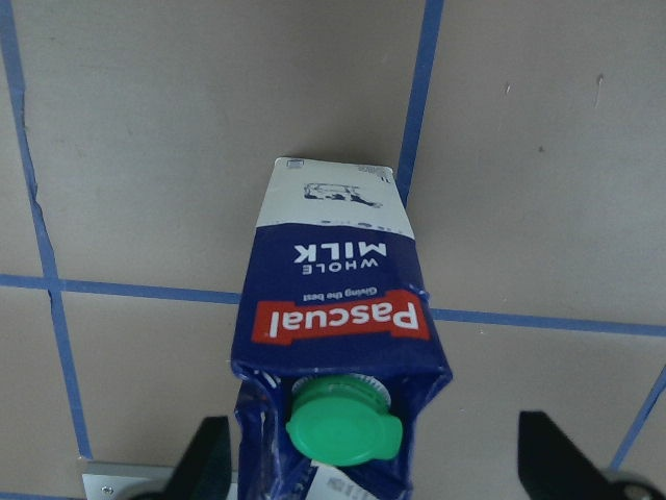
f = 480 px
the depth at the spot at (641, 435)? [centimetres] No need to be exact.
42 centimetres.
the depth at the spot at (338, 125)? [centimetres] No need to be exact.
30 centimetres.
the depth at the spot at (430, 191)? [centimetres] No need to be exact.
32 centimetres.
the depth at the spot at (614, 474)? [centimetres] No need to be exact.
45 centimetres.
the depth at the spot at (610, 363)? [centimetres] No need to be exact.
38 centimetres.
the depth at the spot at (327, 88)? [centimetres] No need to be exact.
29 centimetres.
